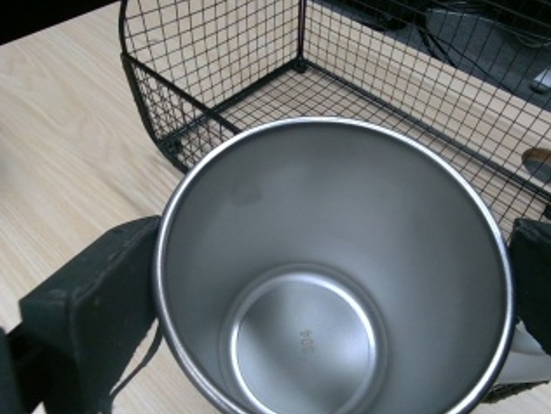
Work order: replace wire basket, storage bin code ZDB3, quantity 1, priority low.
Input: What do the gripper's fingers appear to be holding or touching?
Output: They appear to be on either side of a round, silver metal cup, gripping it.
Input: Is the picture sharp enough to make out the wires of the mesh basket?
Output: Yes, the individual wires of the basket can be made out clearly.
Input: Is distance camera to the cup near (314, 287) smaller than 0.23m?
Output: yep
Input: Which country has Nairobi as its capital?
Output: Kenya
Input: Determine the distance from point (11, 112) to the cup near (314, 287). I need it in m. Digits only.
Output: 0.399
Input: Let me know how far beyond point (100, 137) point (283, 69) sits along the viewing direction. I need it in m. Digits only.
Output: 0.058
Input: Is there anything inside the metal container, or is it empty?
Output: It looks empty, with its bare bottom showing.
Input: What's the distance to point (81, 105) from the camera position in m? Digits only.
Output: 0.394
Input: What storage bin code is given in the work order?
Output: The storage bin code is ZDB3.
